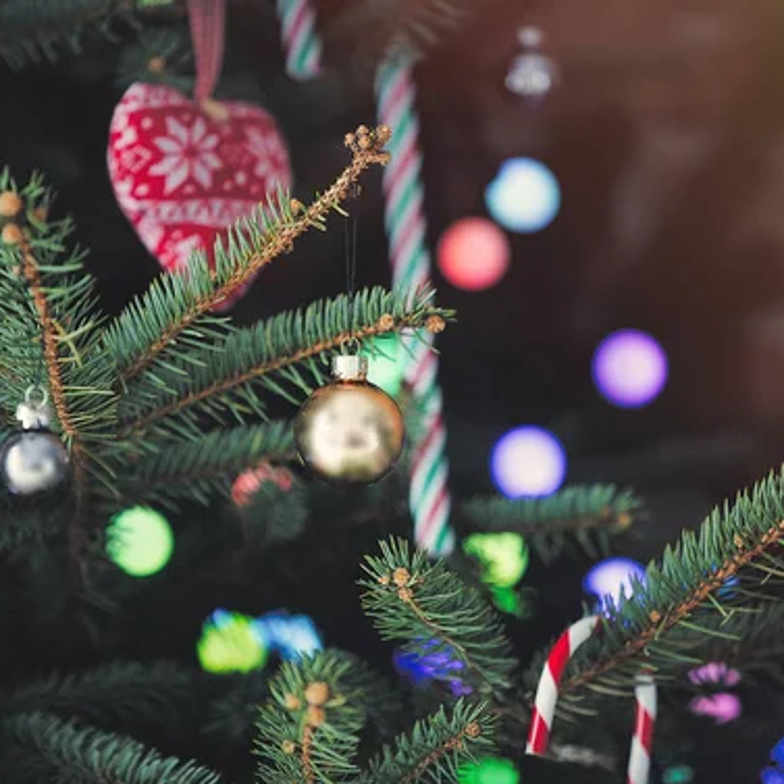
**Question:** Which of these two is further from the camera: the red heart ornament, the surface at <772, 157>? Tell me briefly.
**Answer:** The more distant is the surface at <772, 157>.

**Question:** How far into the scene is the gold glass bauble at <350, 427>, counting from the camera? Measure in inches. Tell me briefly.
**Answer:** Roughly 24.6 in.

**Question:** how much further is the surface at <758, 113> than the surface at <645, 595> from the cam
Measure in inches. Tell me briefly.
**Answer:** The gap is 14.0 in.

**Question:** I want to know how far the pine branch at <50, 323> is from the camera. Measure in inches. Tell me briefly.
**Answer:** The depth is 23.7 in.

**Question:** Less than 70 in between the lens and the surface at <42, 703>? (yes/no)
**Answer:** Yes.

